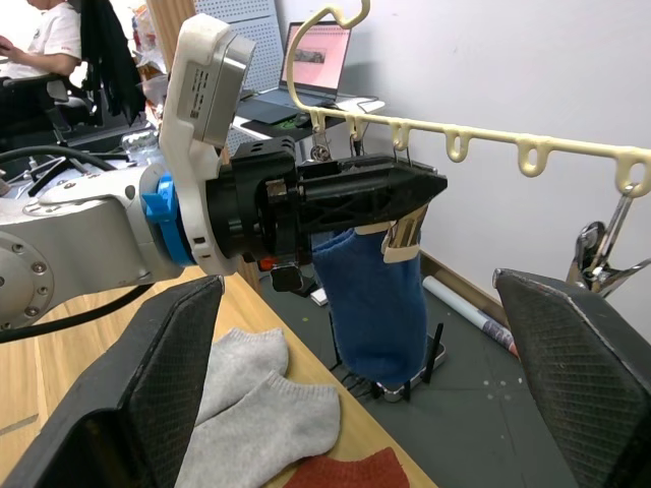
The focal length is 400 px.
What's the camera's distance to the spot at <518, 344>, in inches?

About 3.8 in

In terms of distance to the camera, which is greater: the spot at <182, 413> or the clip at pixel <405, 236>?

The clip at pixel <405, 236>

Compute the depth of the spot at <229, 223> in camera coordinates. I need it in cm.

About 18.8 cm

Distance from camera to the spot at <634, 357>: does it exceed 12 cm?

No

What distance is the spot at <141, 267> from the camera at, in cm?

About 20.8 cm

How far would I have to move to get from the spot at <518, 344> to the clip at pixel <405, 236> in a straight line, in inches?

About 5.1 in

